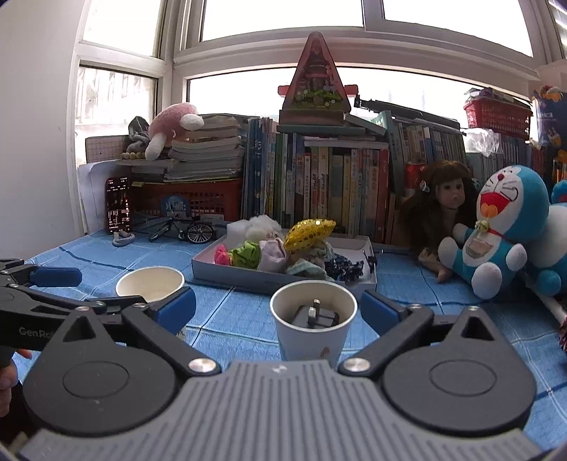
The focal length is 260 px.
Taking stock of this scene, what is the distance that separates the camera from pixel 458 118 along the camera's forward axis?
2.085ft

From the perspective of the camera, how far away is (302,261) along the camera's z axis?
0.380m

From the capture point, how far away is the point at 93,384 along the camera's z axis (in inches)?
1.57

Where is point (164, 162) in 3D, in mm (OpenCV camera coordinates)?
(-304, -168, 631)

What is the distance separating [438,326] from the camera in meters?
0.074

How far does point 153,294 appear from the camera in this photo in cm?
27.3

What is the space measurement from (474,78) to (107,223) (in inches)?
47.46

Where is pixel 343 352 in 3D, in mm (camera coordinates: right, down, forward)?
(73, 145, 274)

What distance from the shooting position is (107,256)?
49.2 cm

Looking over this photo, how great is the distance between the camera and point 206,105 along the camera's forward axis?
874 millimetres

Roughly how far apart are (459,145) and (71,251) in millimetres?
1009

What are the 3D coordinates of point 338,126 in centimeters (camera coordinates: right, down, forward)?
(14.2, -24.5, 60.3)

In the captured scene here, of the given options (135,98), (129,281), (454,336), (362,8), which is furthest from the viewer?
(135,98)

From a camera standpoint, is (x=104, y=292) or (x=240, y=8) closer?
(x=104, y=292)

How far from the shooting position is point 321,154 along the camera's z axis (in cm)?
62.7

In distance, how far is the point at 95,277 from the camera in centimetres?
39.9

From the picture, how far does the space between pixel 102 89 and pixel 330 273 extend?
0.806 m

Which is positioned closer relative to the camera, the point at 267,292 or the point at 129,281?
the point at 129,281

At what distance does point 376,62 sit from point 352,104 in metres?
0.196

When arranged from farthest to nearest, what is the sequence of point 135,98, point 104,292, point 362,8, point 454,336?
point 135,98 > point 362,8 > point 104,292 > point 454,336

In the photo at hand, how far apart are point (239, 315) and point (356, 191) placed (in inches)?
17.16

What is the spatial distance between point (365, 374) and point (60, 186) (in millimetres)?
727

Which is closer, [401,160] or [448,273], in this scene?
[448,273]
